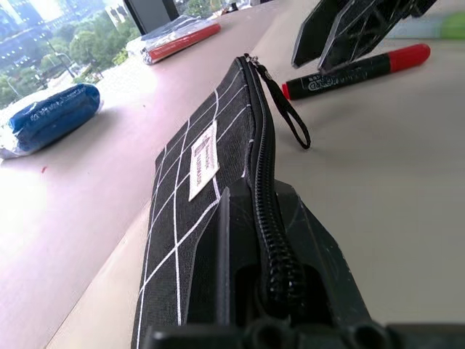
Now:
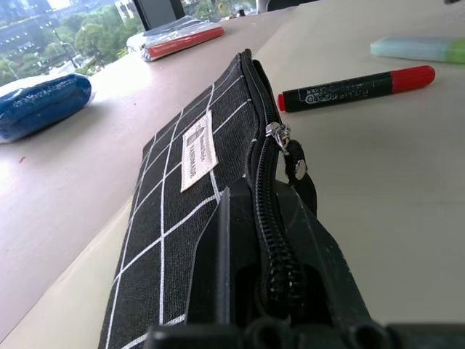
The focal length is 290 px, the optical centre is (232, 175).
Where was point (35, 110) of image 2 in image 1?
[51, 122]
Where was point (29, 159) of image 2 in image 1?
[51, 168]
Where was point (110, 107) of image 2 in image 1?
[120, 112]
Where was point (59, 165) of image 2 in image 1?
[82, 171]
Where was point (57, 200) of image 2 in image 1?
[86, 202]
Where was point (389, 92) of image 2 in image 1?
[388, 72]
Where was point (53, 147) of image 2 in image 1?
[72, 155]
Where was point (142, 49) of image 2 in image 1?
[142, 52]
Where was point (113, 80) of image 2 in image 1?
[118, 85]
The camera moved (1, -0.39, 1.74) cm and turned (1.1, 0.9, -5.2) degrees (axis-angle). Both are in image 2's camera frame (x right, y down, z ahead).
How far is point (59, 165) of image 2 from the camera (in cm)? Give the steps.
Match in image 1: (82, 171)
Lens distortion: small
Corrected for the turn = (82, 171) rotated by (-1.1, -0.9, 5.2) degrees = (77, 163)
Disparity in x = 77 - 59 = 18 px
Pixels from centre = 77 - 232 = -155 px
Depth = (focal length × move right - pixels from centre × move ahead) / disparity = (290 × 1 - (-155) × 1.74) / 18 = (290 - (-269.7)) / 18 = 559.7 / 18 = 31.1 cm
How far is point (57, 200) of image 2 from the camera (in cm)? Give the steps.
Match in image 1: (86, 202)
Lens distortion: small
Corrected for the turn = (86, 202) rotated by (-1.1, -0.9, 5.2) degrees = (78, 194)
Disparity in x = 78 - 57 = 21 px
Pixels from centre = 78 - 232 = -154 px
Depth = (focal length × move right - pixels from centre × move ahead) / disparity = (290 × 1 - (-154) × 1.74) / 21 = (290 - (-267.96)) / 21 = 557.96 / 21 = 26.6 cm
